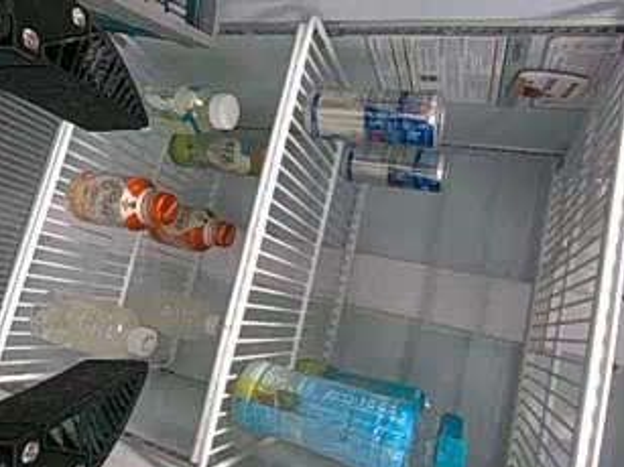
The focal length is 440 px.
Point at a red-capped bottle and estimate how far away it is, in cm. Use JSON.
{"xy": [114, 199], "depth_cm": 50.6}
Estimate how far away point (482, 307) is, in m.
0.637
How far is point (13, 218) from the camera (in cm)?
94.8
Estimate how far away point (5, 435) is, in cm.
10.4
